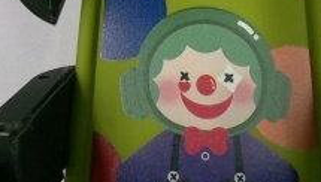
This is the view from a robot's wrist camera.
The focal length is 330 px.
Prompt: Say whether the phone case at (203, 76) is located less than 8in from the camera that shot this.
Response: yes

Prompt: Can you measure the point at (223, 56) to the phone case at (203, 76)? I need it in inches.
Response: 0.3in

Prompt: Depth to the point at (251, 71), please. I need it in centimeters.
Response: 8.0cm

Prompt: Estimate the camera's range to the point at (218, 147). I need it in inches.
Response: 3.1in

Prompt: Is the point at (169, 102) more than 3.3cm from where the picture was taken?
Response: yes

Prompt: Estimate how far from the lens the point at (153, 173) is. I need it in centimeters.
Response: 7.8cm

